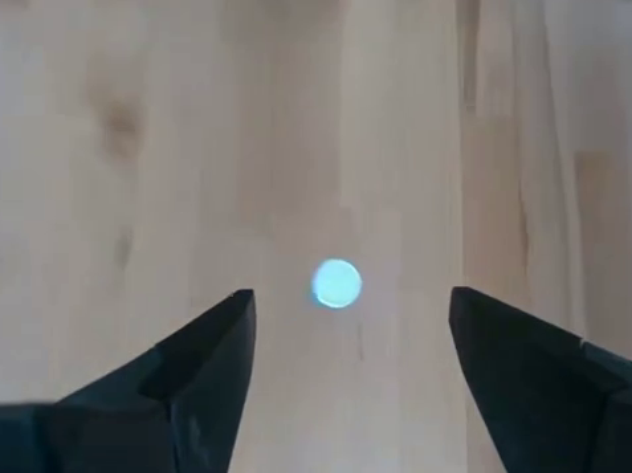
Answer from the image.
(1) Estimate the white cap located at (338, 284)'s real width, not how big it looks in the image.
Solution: approximately 2.9 centimeters
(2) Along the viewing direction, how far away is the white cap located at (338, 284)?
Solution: approximately 23.9 centimeters
